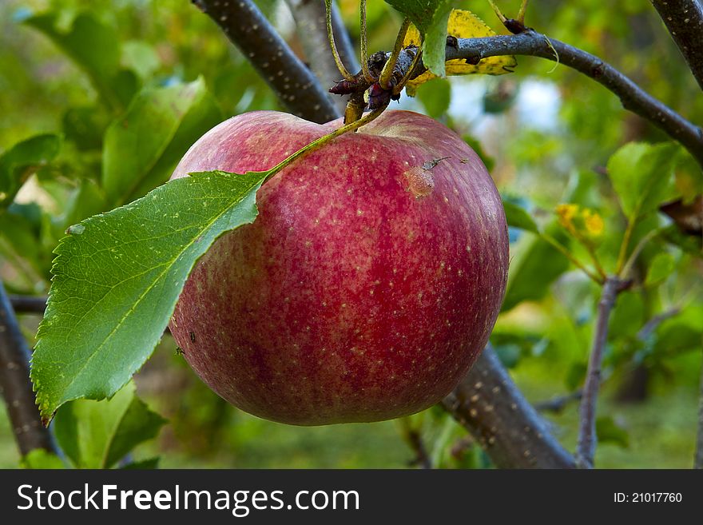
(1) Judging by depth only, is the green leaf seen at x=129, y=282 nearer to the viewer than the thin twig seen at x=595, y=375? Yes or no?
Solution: yes
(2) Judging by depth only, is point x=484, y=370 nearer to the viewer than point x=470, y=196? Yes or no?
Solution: no
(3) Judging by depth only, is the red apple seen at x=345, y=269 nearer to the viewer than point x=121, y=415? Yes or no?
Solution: yes
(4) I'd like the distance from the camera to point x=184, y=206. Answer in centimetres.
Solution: ~24.2 centimeters
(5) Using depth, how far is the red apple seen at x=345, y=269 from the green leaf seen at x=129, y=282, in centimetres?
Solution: ~4.7 centimeters
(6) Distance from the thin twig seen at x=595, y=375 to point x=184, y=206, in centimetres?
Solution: ~22.7 centimeters
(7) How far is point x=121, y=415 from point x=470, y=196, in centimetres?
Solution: ~17.6 centimeters
